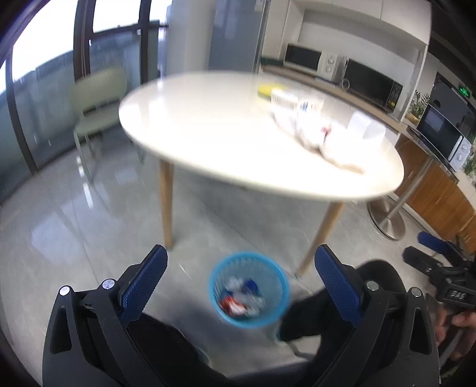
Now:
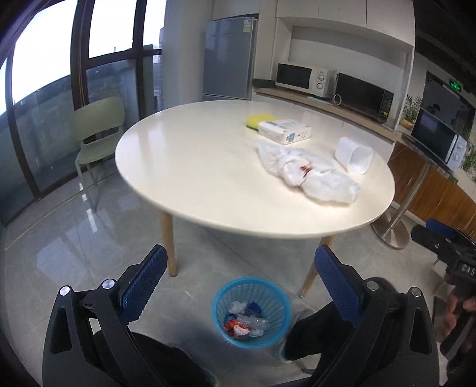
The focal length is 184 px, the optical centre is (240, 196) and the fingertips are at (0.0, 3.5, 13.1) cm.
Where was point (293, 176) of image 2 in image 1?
[311, 138]
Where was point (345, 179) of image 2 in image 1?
[362, 147]
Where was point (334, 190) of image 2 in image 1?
[352, 155]
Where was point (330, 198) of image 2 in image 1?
[348, 163]
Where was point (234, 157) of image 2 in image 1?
[249, 118]
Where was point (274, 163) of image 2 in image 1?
[291, 125]
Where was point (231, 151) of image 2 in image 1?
[245, 112]
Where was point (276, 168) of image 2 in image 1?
[294, 130]
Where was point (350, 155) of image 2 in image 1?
[363, 131]
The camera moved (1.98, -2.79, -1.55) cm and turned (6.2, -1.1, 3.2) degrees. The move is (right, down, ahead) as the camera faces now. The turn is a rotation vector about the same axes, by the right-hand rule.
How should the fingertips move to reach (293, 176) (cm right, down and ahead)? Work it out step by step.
Match in image 1: (311, 138)
Lens distortion: too large to triangulate
Depth by eye ≈ 21.3 cm
Right of the camera ≈ 6.4 cm
Down from the camera ≈ -2.4 cm
From the fingertips = (right, down, depth) − fingertips = (6.4, -2.4, 21.3) − (0.0, 3.5, 13.1) = (6.4, -5.9, 8.2) cm
Between the fingers? no
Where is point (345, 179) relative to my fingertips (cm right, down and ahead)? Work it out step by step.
Match in image 1: (362, 147)
Lens distortion: too large to triangulate
Depth by eye ≈ 20.0 cm
Right of the camera ≈ 13.1 cm
Down from the camera ≈ -2.0 cm
From the fingertips = (right, down, depth) − fingertips = (13.1, -2.0, 20.0) − (0.0, 3.5, 13.1) = (13.1, -5.5, 6.9) cm
Between the fingers? no
